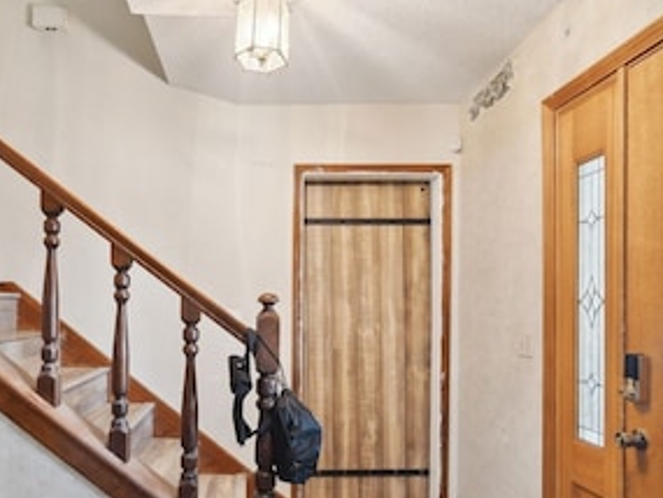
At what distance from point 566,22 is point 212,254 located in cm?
186

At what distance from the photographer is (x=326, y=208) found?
10.9ft

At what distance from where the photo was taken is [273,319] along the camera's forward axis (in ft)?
6.50

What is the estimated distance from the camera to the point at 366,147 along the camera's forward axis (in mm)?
3224

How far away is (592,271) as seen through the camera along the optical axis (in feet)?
6.76

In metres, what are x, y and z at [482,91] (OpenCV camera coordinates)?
(0.69, -0.74, 2.98)

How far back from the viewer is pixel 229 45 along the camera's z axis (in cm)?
258

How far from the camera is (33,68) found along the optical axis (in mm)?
2886

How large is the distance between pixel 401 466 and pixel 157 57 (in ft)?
8.57

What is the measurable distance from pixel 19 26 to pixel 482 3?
226 centimetres

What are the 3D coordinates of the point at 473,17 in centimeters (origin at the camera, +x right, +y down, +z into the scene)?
(51, -87, 240)

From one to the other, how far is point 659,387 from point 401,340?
5.61ft

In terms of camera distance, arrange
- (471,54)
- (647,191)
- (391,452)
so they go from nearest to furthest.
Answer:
(647,191) → (471,54) → (391,452)

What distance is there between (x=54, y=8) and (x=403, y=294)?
7.91 feet

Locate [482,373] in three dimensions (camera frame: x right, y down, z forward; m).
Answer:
(0.70, 0.62, 2.82)

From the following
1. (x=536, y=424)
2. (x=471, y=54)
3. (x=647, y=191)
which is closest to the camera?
(x=647, y=191)

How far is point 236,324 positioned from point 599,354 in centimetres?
121

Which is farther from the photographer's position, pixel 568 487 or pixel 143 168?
pixel 143 168

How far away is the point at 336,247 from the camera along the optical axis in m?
3.28

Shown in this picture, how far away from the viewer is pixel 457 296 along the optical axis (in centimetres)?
317

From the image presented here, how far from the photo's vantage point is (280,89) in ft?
9.85

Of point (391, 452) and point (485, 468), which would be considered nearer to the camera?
point (485, 468)

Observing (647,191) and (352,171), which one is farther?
(352,171)
